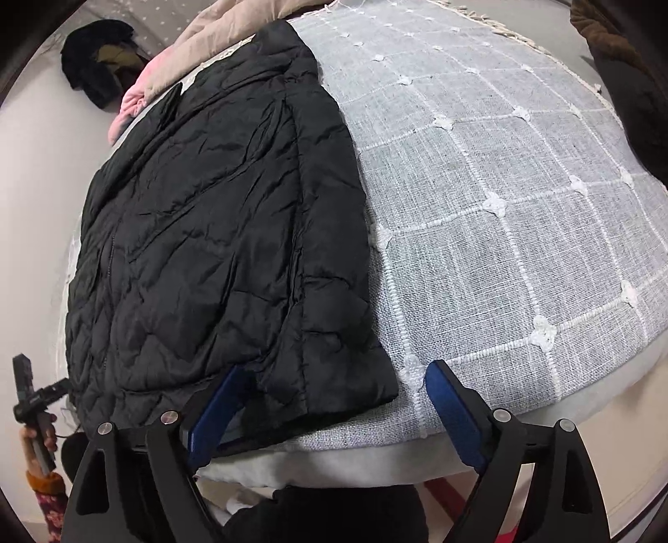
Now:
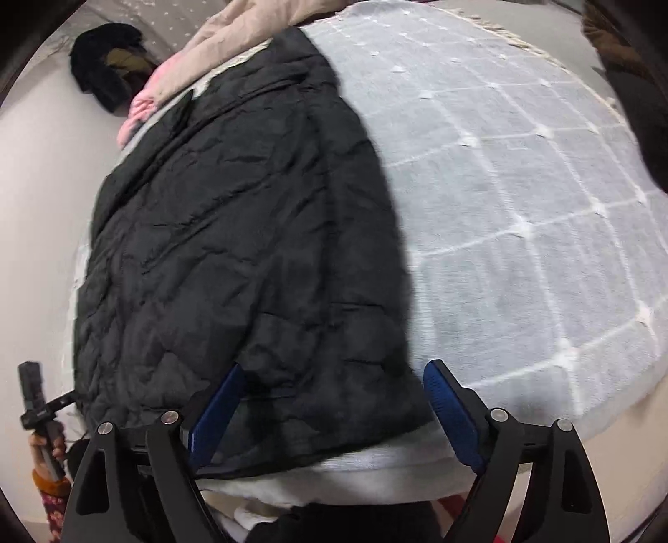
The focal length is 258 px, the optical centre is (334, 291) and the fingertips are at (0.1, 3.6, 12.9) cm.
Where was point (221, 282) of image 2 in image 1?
[197, 263]
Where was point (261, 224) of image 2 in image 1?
[236, 207]
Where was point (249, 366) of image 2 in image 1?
[222, 343]
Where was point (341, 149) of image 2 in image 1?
[314, 134]
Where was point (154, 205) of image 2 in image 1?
[141, 196]
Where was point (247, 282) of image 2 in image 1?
[220, 262]
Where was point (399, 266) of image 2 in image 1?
[370, 244]
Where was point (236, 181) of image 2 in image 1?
[216, 168]
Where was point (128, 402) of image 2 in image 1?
[115, 388]
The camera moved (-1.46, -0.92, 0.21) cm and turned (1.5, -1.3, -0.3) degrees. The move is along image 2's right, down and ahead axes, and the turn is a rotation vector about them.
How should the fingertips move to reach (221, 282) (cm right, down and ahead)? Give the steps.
Same point in image 1: (197, 263)
Lens distortion: too large to triangulate
Depth by eye ≈ 15.3 cm
Right of the camera ≈ -7.2 cm
Down from the camera ≈ -0.6 cm
From the fingertips = (right, down, depth) - fingertips = (-7.2, -0.6, 15.3) - (0.1, 3.6, 12.9) = (-7.3, -4.2, 2.4) cm
Between the fingers? no
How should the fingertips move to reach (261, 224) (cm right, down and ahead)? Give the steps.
Same point in image 1: (236, 207)
Lens distortion: too large to triangulate
Depth by eye ≈ 15.6 cm
Right of the camera ≈ -4.6 cm
Down from the camera ≈ -4.3 cm
From the fingertips = (right, down, depth) - fingertips = (-4.6, -4.3, 15.6) - (0.1, 3.6, 12.9) = (-4.7, -7.9, 2.7) cm
Between the fingers? no
